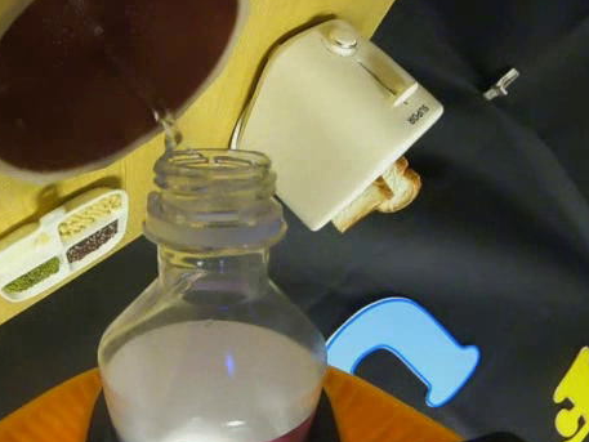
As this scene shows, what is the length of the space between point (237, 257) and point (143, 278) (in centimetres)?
56.8

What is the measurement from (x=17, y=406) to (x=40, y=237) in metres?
0.41

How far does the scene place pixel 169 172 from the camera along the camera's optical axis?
0.302ft

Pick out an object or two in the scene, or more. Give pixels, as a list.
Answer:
- white cup (80, 27)
- clear uncapped bottle (213, 351)

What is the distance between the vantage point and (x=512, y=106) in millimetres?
916

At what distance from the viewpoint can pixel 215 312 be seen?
0.323 ft

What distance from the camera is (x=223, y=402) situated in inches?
3.56

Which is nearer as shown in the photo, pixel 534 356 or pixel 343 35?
pixel 343 35

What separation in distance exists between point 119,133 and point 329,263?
61.8cm

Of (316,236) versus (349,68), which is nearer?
(349,68)

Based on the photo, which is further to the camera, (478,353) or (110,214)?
(478,353)

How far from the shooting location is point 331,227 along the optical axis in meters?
0.74

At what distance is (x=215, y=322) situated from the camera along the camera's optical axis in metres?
0.10

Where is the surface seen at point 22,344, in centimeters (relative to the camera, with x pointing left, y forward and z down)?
(39.7, 51.8, 22.8)

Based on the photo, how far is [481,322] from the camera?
2.517 feet

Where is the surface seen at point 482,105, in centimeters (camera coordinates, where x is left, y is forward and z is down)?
(-49.0, 96.3, -31.9)

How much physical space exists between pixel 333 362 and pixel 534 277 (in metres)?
0.53

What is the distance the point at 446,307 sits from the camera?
2.477 ft
